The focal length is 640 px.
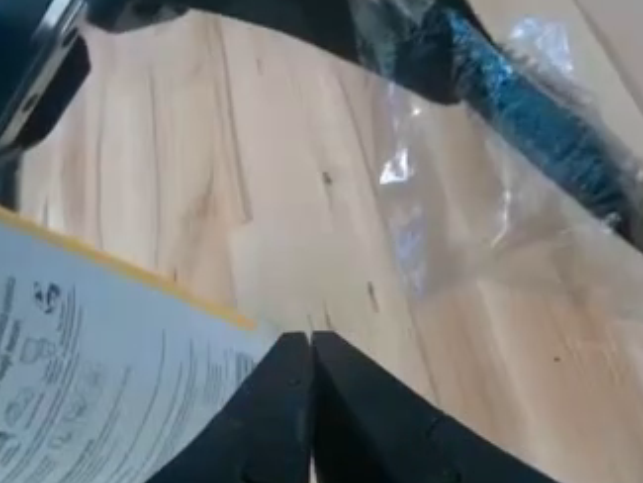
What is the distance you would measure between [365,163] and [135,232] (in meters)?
0.18

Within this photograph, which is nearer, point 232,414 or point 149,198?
point 232,414

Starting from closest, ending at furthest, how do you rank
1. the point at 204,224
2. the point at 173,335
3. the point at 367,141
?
the point at 173,335 → the point at 367,141 → the point at 204,224

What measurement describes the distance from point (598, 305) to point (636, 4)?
13.9 cm

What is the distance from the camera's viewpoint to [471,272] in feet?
0.97

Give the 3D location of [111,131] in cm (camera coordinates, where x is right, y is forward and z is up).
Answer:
(-17.0, 50.3, 8.8)

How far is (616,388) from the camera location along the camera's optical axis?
0.25 meters

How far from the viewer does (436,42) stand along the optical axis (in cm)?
12.6

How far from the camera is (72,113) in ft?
1.80

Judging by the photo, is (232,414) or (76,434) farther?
(76,434)

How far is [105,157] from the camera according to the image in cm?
49.4

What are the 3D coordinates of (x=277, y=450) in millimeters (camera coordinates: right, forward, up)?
(-5, 64, -21)

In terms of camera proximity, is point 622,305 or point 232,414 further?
point 622,305

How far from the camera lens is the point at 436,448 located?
0.220ft

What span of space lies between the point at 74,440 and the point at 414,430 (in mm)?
174

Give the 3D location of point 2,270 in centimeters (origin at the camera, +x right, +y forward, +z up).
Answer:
(-9.9, 18.9, -0.9)

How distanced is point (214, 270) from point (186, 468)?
32.9 cm

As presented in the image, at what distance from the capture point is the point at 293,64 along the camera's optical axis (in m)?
0.41

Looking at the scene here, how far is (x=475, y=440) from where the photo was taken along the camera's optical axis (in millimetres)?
70

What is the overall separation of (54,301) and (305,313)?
158 millimetres

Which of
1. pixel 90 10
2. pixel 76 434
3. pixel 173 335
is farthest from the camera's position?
pixel 173 335

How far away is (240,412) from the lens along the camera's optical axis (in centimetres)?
7.3

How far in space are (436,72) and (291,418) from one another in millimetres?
82
